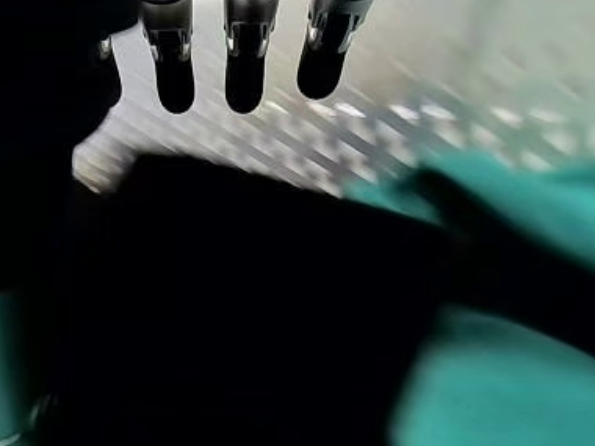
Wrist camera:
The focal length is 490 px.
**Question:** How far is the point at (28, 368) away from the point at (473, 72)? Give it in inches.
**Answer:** 7.5 in

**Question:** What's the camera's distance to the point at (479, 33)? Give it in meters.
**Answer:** 0.204 m

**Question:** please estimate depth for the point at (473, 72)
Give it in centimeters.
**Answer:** 21.0 cm

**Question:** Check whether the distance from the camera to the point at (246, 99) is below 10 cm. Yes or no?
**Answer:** no

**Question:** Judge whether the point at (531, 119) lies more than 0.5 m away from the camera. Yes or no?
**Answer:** no

